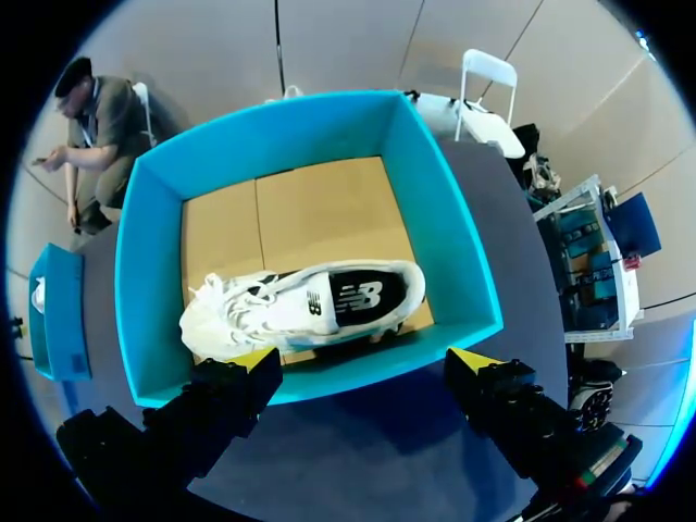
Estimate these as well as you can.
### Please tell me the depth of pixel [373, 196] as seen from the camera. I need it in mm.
From where the picture was taken, pixel [373, 196] is about 338 millimetres away.

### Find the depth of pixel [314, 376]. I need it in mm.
From the lens, pixel [314, 376] is about 183 millimetres away.

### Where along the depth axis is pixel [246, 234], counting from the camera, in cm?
From the viewpoint of this photo, pixel [246, 234] is 29.8 centimetres away.

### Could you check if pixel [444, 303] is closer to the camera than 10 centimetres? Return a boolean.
False

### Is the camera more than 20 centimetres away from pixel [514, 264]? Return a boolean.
True

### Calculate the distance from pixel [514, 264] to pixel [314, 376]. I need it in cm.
The actual distance between pixel [514, 264] and pixel [314, 376] is close to 38.0 centimetres.

